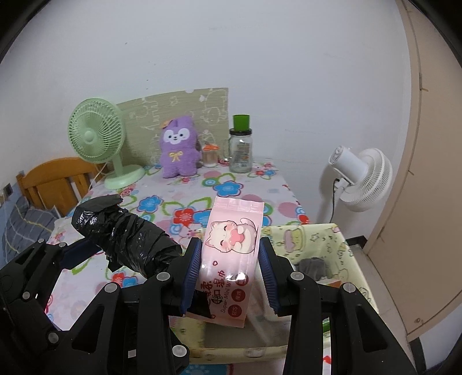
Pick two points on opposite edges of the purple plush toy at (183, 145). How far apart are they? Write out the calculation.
Physical size ≈ 12.5 cm
Edges: (160, 149), (197, 144)
Apparent size = √((197 - 160)² + (149 - 144)²) = 37 px
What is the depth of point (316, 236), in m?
0.223
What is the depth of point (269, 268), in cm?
8.6
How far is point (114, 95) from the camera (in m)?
0.510
